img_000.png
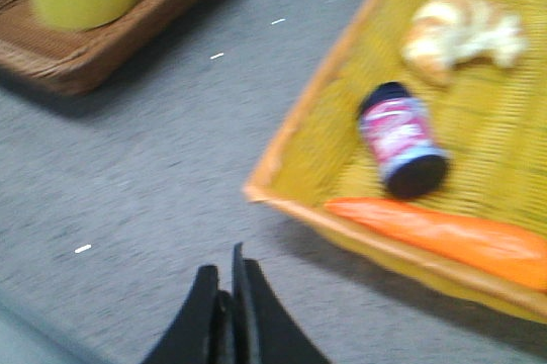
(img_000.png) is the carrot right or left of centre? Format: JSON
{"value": "right"}
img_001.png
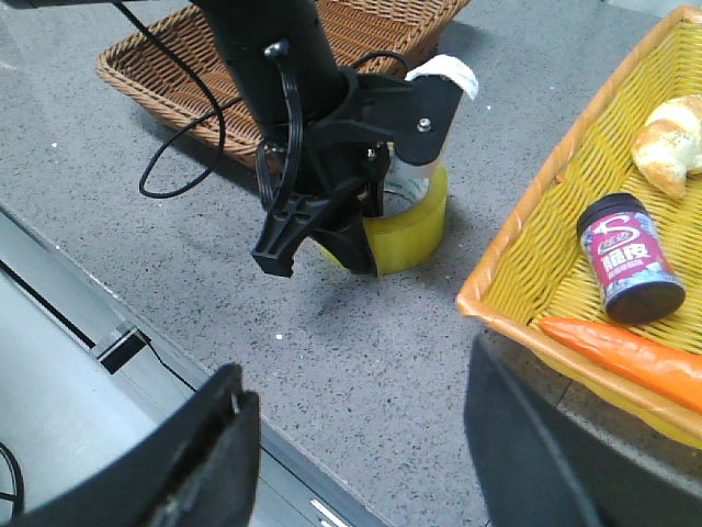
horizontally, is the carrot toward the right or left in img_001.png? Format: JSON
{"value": "right"}
